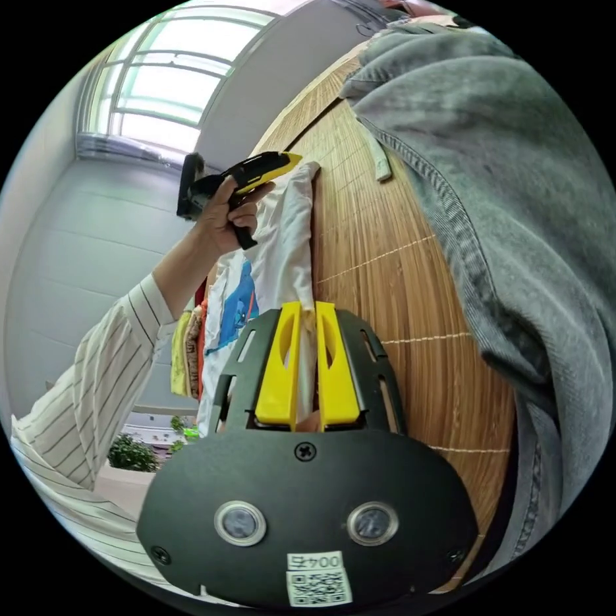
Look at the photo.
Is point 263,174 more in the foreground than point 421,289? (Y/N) N
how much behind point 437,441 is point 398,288 About 1.9 in.
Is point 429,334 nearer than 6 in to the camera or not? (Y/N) Y
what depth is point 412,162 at Roughly 3.7 in.
